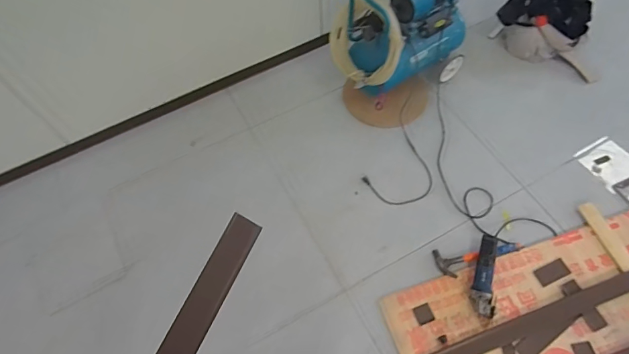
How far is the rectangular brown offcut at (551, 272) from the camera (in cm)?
135.5
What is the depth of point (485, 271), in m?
1.284
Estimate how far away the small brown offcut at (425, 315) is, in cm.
130.6
